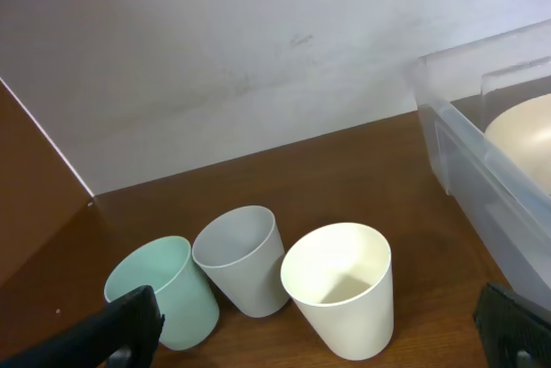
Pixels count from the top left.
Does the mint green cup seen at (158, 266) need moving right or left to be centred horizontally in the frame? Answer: right
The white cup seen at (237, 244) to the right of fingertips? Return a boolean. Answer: false
